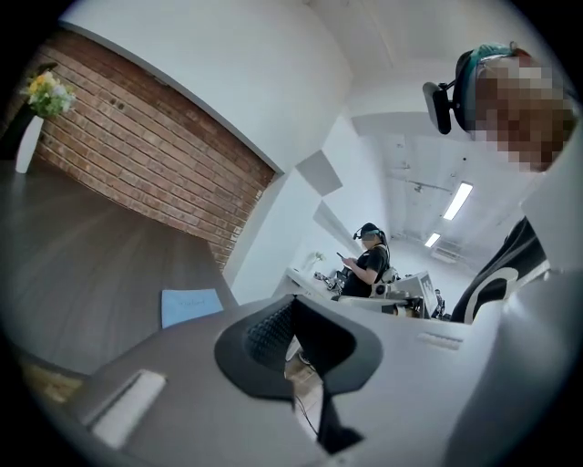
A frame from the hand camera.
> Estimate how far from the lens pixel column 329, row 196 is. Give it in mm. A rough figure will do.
In camera coordinates, pixel column 329, row 196 has a depth of 1262 mm.
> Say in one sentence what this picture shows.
A wide-angle, tilted view from a gripper shows a dark tabletop with a blue rectangular item on it, a brick wall, and people wearing headgear in a white room.
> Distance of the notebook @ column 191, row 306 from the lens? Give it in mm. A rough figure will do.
The range from the camera to the notebook @ column 191, row 306 is 272 mm.
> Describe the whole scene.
The camera looks out at a tilt over a dark table, with a black gripper at the bottom of the view and a white vase of flowers on the left in front of a red brick wall. A person in dark clothing and headgear stands in the background near some equipment, looking at something held in their hands. Another person, whose face is pixelated, is close by at the upper right, and bright strip lights hang from the white ceiling.
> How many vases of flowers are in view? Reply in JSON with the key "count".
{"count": 1}
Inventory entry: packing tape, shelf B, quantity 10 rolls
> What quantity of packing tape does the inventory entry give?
The entry gives a quantity of 10 rolls.
